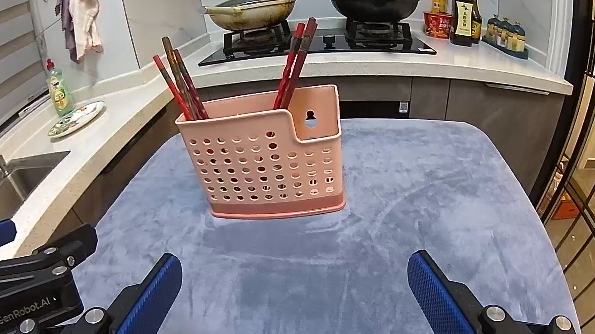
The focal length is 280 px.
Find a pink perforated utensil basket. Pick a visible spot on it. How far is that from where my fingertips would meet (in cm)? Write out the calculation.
Where the fingertips would meet: at (298, 255), depth ≈ 12.9 cm
Pink perforated utensil basket: at (265, 164), depth ≈ 31.5 cm
Ahead = object depth - fingertip depth = 31.5 - 12.9 = 18.6 cm
Right of the fingertips ≈ -3.6 cm
Down from the fingertips ≈ -5.2 cm
Distance = √(ahead² + right² + down²) = √(18.6² + (-3.6)² + (-5.2)²) = 19.6 cm
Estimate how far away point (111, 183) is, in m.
0.511
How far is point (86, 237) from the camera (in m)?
0.127
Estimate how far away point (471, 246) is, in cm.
27.7
